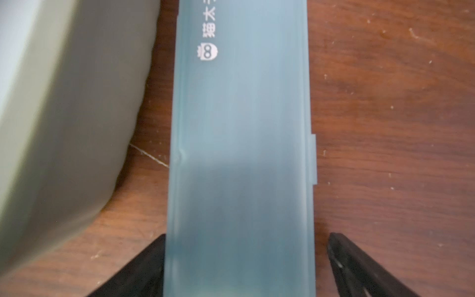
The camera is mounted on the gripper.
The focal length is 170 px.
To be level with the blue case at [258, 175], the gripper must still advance 11 millimeters.
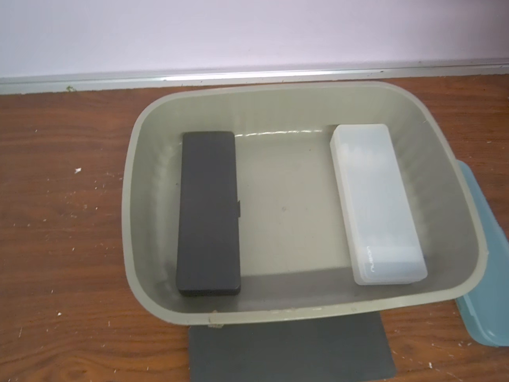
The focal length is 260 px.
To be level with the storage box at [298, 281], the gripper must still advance 181 millimeters.
